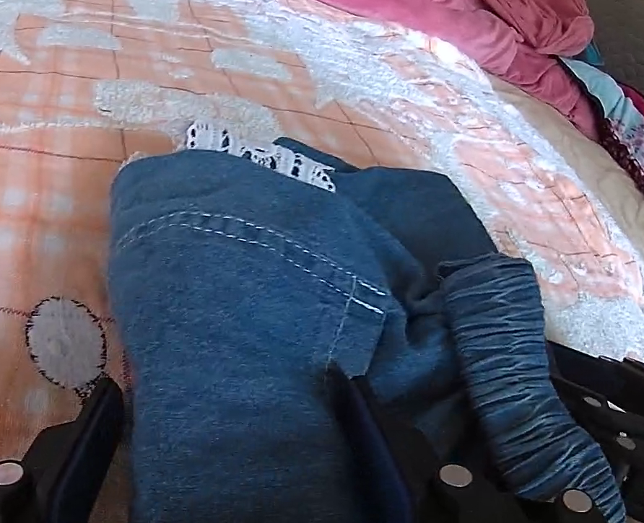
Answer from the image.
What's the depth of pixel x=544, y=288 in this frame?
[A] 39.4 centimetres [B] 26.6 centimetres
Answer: B
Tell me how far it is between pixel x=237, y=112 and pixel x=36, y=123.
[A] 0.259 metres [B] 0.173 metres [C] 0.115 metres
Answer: C
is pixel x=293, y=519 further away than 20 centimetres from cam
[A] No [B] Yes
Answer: A
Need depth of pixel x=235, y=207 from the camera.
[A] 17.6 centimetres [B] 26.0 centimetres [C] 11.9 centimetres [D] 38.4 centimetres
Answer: C
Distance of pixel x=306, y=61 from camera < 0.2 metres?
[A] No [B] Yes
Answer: A
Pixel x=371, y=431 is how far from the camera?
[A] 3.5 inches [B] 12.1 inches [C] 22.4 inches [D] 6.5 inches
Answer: A
